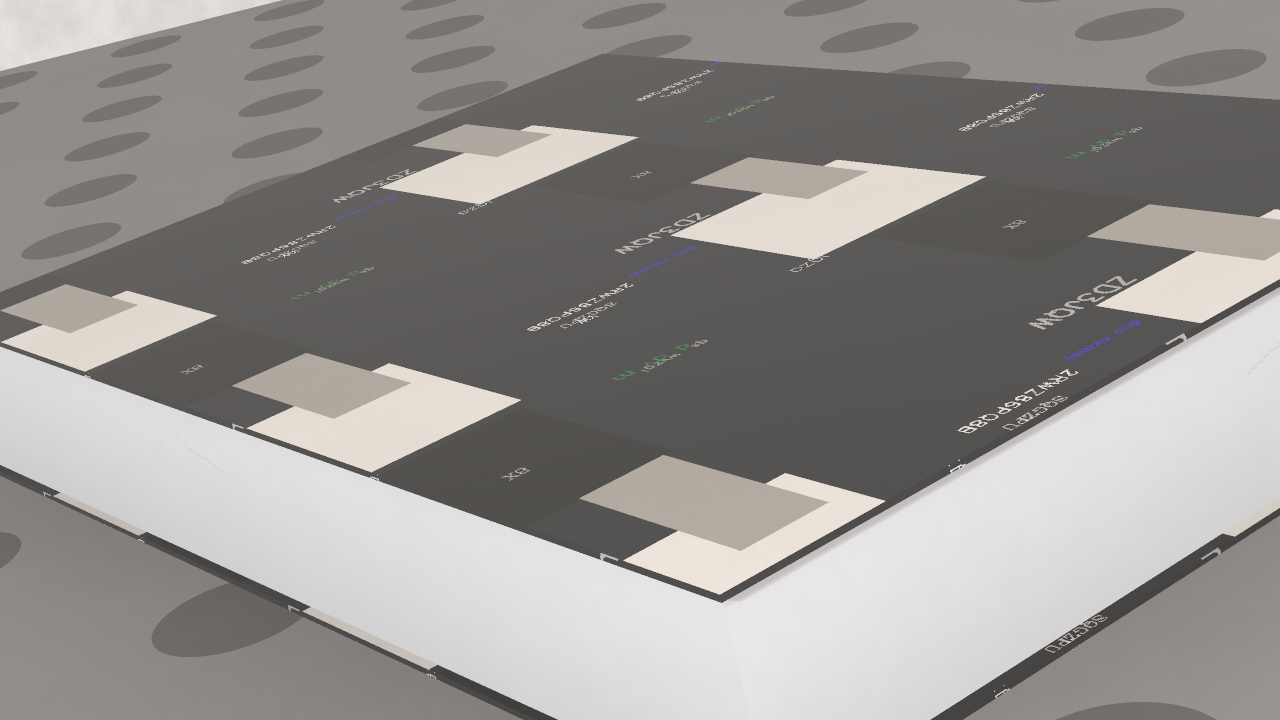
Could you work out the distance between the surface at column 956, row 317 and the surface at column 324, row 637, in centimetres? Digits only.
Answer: 10.0
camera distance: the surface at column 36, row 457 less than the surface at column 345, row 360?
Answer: No.
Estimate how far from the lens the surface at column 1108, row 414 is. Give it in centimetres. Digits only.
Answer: 28.5
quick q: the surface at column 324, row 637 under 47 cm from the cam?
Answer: Yes.
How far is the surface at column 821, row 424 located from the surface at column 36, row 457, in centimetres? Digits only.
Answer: 18.3
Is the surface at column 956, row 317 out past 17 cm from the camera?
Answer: Yes.
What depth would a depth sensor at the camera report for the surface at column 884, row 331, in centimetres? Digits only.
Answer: 31.2
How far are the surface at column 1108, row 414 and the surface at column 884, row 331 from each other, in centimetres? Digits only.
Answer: 3.7
